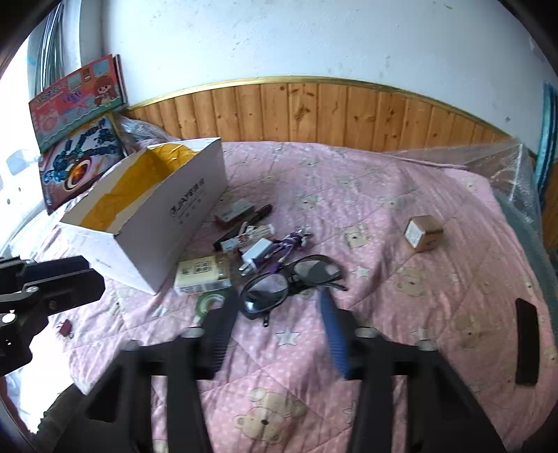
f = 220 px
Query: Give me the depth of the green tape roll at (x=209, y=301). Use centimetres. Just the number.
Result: 27.1
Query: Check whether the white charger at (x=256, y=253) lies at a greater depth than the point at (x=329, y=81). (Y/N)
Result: N.
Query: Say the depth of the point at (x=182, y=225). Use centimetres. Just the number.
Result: 34.2
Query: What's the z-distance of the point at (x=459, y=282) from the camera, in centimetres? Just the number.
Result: 25.4
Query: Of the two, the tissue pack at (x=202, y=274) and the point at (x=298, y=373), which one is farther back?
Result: tissue pack at (x=202, y=274)
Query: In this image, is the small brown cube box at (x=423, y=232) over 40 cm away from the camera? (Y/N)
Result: N.
